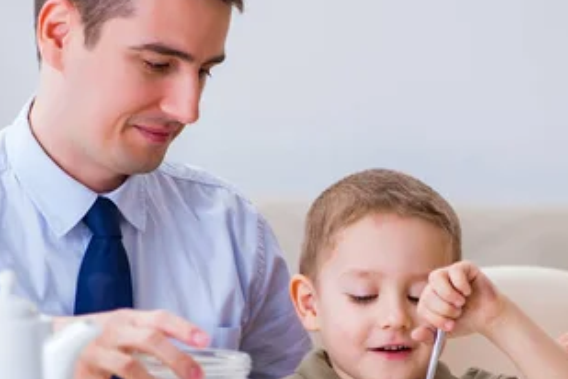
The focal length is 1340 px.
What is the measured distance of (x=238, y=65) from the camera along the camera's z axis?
3.44m

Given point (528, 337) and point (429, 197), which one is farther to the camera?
point (429, 197)

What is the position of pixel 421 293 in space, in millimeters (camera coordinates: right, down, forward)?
(159, 120, 1538)

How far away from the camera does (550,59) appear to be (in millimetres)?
3521

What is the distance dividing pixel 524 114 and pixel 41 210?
1.93 metres

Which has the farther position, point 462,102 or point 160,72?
point 462,102

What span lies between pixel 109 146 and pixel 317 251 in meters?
0.31

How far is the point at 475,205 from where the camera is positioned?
3.23 m

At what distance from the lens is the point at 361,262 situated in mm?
1659

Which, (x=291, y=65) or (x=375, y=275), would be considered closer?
(x=375, y=275)

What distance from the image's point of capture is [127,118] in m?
1.79

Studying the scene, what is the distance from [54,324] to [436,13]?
2.51 m

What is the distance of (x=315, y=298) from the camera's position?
1.74 metres

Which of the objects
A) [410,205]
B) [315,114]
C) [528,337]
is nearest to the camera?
[528,337]

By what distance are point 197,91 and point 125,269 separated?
26 cm

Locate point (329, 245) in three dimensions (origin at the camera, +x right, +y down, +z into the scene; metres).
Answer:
(0.06, 0.07, 1.72)

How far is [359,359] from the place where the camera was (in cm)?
162

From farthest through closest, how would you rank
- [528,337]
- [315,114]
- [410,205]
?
[315,114] > [410,205] > [528,337]

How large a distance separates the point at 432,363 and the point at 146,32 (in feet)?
2.16

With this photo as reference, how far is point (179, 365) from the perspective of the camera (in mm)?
1059

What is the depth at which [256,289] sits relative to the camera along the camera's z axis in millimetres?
2082

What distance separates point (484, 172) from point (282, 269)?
1470mm

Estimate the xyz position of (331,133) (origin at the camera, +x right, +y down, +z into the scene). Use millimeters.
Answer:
(123, -144, 3448)
